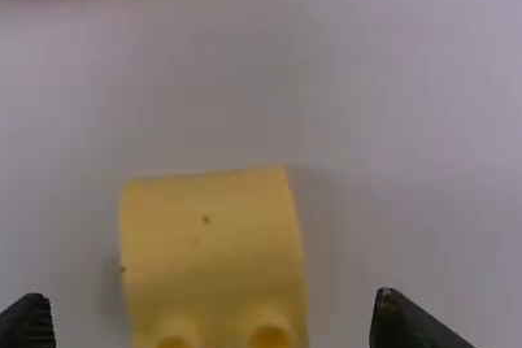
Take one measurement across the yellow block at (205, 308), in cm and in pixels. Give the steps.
Real size ~ 3.0 cm
Edges: (130, 315), (305, 299)
Size in the image = sqrt((305 - 130)**2 + (315 - 299)**2) = 176 px
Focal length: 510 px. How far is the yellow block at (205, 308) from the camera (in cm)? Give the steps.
Distance from the camera = focal length * real size / size in the image = 510 * 3.0 / 176 = 8.7 cm
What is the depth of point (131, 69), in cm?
9.6
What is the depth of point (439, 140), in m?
0.101
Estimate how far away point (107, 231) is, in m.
0.104
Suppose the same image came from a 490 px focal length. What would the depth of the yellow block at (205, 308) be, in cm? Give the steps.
Distance from the camera = focal length * real size / size in the image = 490 * 3.0 / 176 = 8.4 cm
